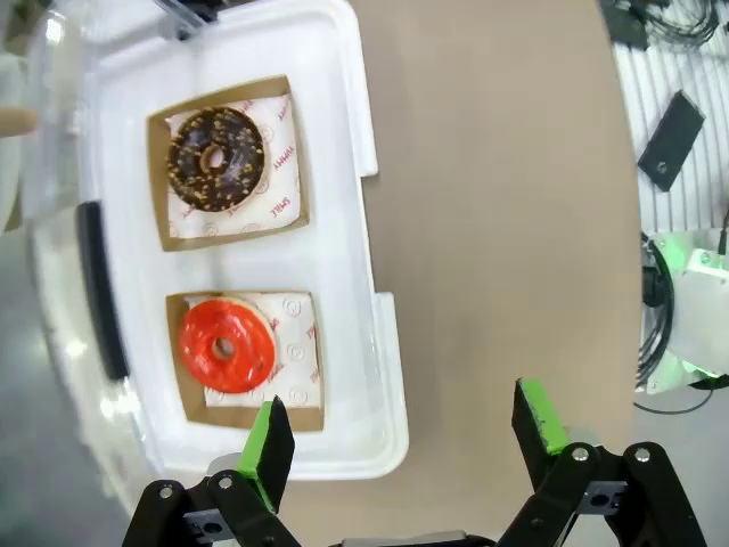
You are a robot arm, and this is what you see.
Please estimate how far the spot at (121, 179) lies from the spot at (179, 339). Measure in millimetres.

176 millimetres.

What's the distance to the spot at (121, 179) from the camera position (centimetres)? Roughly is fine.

37 centimetres.

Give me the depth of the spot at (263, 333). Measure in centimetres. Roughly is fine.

35 centimetres.

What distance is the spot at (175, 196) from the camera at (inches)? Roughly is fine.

14 inches.

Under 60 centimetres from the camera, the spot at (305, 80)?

Yes.

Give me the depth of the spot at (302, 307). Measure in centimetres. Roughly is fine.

36 centimetres.

